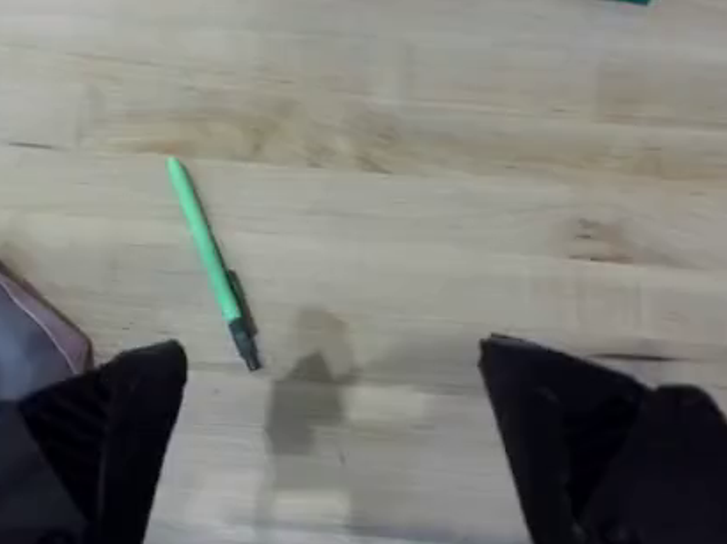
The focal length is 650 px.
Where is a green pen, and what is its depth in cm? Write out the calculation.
Location: (224, 280)
Endpoints: (176, 159), (257, 367)
Size in pixels = √((257 - 176)² + (367 - 159)²) = 223 px
Real size ≈ 14.4 cm
Distance from the camera = focal length × real size / size in pixels = 650 × 14.4 / 223 = 42.0 cm
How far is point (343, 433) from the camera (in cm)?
39.8
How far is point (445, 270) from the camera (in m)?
0.407
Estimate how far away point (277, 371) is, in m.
0.404
